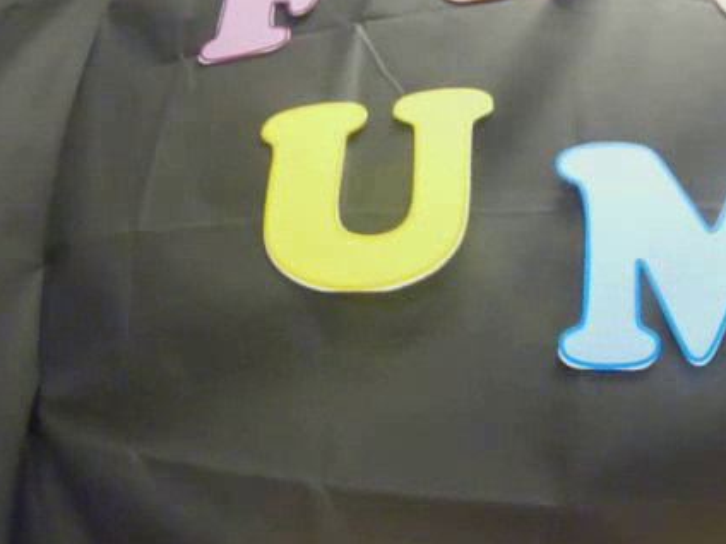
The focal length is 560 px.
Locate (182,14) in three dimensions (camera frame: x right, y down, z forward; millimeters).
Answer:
(-241, -400, 631)

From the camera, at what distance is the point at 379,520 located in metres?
0.436

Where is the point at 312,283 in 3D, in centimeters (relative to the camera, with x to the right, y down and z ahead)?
(-4.5, 1.1, 49.0)

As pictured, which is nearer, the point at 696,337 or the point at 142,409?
the point at 696,337

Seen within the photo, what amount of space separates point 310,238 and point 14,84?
50.0 cm

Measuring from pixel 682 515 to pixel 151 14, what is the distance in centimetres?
90.4

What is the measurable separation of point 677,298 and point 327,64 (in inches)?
16.65

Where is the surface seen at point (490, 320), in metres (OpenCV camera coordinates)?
(0.105, 0.044, 0.440)

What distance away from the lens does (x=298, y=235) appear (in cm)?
50.5

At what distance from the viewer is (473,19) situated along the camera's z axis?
49.7 centimetres

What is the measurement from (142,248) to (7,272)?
0.203m

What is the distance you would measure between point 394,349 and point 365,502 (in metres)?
0.158

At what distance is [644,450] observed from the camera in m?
0.379

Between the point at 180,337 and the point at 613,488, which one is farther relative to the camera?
the point at 180,337

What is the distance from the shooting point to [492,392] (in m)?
0.428

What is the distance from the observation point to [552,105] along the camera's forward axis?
452 millimetres

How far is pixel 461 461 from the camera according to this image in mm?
425

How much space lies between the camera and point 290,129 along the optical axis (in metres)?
0.533

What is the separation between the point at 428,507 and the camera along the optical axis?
426 millimetres

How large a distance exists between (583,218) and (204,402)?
0.400m

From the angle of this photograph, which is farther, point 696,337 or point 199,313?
point 199,313
